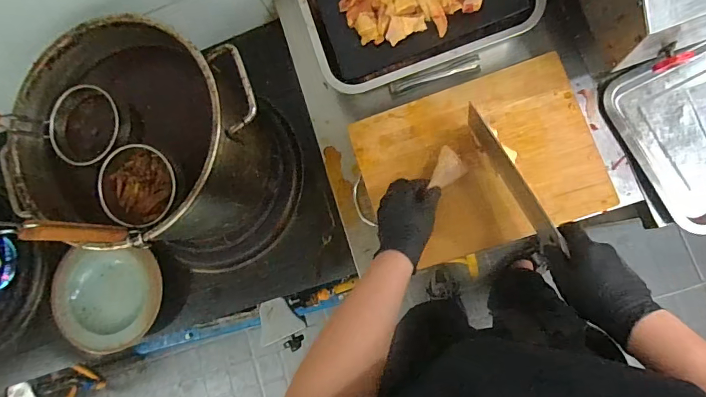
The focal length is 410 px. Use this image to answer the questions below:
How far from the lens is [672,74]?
61.9 centimetres

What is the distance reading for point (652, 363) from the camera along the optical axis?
0.370 metres

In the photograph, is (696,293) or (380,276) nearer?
(380,276)

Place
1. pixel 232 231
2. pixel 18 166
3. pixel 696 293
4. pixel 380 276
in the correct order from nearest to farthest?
pixel 380 276 < pixel 18 166 < pixel 232 231 < pixel 696 293

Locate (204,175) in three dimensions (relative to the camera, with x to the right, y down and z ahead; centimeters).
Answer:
(-18.6, -2.9, 52.9)

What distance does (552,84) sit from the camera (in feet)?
2.035

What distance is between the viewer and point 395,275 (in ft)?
1.678

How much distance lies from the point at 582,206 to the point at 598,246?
0.527 feet

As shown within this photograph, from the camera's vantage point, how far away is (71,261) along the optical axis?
0.776 m

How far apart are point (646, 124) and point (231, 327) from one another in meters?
1.208

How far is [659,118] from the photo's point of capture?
0.619 meters

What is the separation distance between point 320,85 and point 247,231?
0.297m

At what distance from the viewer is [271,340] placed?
2.569ft

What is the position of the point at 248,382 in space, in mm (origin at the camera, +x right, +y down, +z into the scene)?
(-358, 634, 1429)

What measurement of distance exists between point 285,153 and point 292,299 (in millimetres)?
283

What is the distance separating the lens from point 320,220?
76.3 cm

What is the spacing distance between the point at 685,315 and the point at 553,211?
38.80 inches

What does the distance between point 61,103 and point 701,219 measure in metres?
0.942

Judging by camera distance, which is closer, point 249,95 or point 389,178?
point 249,95

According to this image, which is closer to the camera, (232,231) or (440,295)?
(232,231)

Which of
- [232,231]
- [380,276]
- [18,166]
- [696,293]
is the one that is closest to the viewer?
[380,276]

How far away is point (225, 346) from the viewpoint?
1430 millimetres

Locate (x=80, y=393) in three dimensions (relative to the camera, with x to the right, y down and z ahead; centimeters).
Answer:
(-93.7, 67.3, 144.5)
